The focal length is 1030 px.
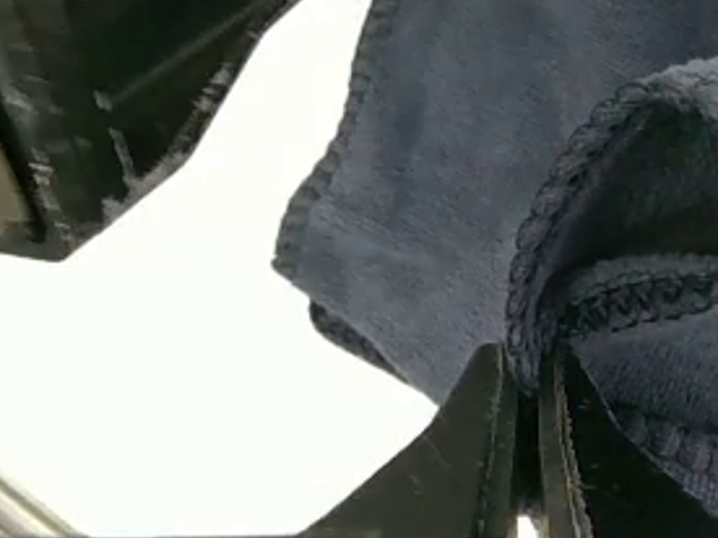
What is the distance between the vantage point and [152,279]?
10.41 inches

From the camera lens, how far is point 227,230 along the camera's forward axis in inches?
9.76

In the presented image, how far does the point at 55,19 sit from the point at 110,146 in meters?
0.013

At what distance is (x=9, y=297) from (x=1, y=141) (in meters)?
0.203

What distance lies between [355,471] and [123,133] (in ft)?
0.491

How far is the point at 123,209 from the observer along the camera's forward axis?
11.0 cm

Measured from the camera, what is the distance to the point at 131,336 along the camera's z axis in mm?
274

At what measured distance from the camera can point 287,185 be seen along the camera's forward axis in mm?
235

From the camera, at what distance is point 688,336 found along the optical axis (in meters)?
0.152

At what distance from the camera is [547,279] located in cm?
12.9

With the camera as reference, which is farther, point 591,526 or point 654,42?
point 654,42

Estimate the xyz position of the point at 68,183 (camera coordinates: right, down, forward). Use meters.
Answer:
(-0.027, -0.008, 0.101)

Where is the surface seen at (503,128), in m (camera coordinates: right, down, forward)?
(0.028, -0.027, 0.195)

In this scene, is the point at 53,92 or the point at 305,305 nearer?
the point at 53,92

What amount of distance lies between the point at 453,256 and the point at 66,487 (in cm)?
15.7

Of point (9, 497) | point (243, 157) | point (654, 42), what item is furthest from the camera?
point (9, 497)

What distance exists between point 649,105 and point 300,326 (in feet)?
0.461

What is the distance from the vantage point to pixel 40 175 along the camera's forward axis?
0.323 feet

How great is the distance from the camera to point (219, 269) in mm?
253

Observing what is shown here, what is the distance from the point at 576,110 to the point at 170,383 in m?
0.136

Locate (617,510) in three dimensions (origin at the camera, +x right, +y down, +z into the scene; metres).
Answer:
(0.021, 0.020, 0.083)

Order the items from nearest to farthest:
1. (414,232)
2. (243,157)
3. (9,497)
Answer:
1. (414,232)
2. (243,157)
3. (9,497)

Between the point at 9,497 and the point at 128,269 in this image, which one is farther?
the point at 9,497
